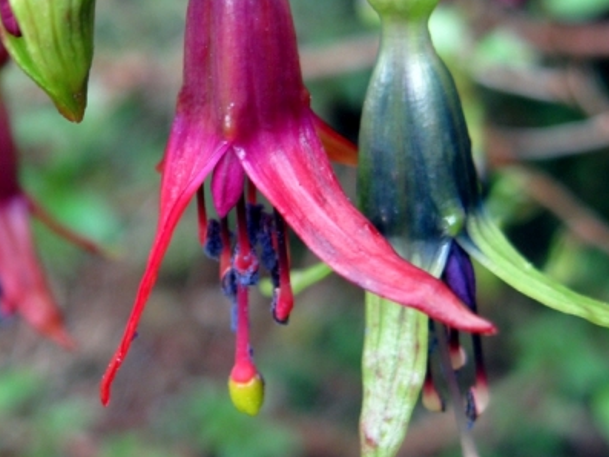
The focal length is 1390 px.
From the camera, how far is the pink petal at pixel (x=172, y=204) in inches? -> It's 3in away.
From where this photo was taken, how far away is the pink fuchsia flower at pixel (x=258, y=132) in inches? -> About 3in from the camera.
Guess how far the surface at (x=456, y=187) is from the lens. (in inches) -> Maybe 3in.
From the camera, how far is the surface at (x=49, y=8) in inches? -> Looks like 3in.
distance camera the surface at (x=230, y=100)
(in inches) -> Depth: 3in.
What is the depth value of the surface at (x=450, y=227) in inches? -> Estimated at 3in.
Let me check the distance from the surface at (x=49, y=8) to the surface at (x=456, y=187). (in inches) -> I get 1in.
